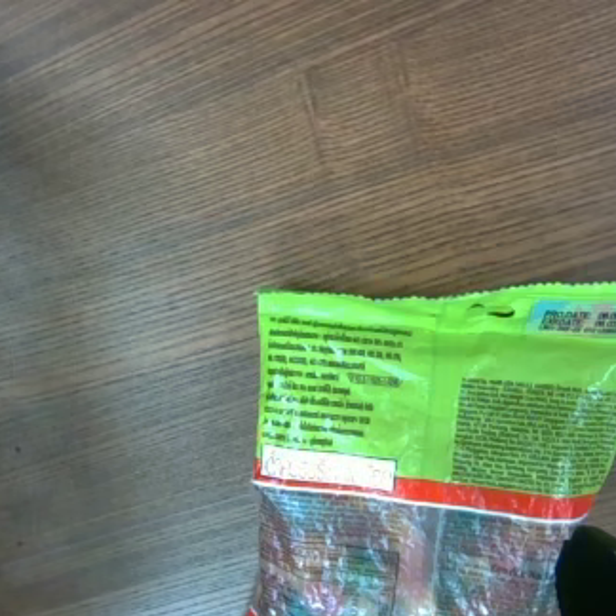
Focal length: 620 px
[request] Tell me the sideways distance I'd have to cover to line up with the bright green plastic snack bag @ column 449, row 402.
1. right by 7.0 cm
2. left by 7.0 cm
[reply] 1.
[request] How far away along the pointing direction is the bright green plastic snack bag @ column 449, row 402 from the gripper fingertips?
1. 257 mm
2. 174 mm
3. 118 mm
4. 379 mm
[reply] 3.
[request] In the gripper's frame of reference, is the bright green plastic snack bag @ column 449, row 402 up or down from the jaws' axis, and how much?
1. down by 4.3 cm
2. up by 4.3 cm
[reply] 1.
